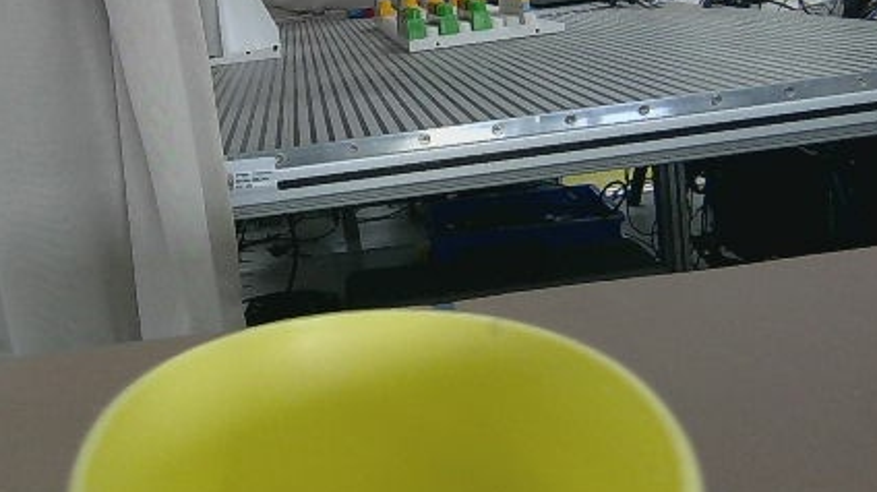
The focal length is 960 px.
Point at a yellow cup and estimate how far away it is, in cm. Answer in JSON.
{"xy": [352, 455], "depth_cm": 14.8}
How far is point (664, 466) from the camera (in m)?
0.120
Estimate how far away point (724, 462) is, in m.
0.353
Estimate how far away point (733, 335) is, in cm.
45.6
